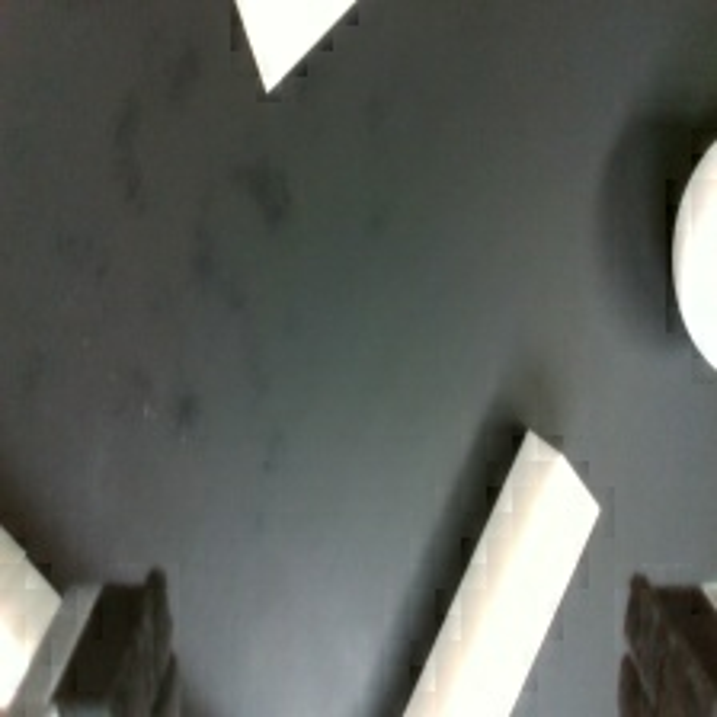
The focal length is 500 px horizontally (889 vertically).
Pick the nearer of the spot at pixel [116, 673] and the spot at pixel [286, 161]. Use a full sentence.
Of the spot at pixel [116, 673] and the spot at pixel [286, 161], the camera is closer to the spot at pixel [116, 673].
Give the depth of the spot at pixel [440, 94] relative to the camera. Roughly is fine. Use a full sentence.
The distance between the lens and the spot at pixel [440, 94] is 0.21m.
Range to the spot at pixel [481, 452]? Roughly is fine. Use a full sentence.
From the viewpoint of this photo, the spot at pixel [481, 452] is 0.22m away.
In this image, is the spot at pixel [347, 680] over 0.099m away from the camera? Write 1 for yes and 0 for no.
1
